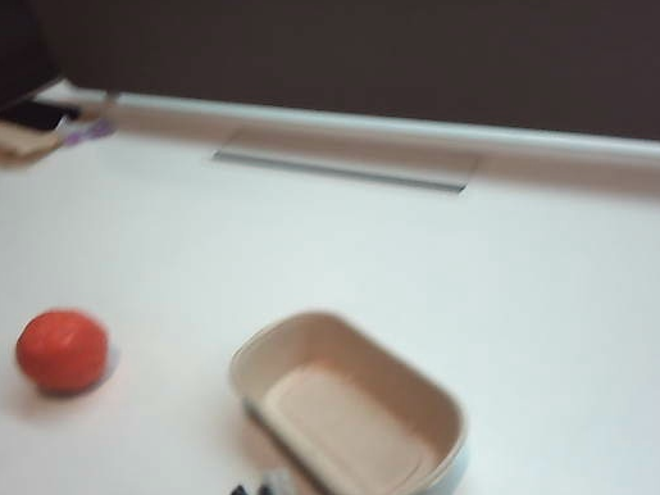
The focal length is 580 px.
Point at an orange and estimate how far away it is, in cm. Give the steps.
Position in the image: (63, 345)
Opposite edges: (61, 310), (61, 391)
Apparent span = 391 - 310 = 81 px
Actual span ~ 7.1 cm
Distance from the camera = focal length * actual span / apparent span = 580 * 7.1 / 81 = 50.8 cm
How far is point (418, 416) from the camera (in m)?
0.446
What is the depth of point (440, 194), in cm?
71.3
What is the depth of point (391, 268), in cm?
61.5
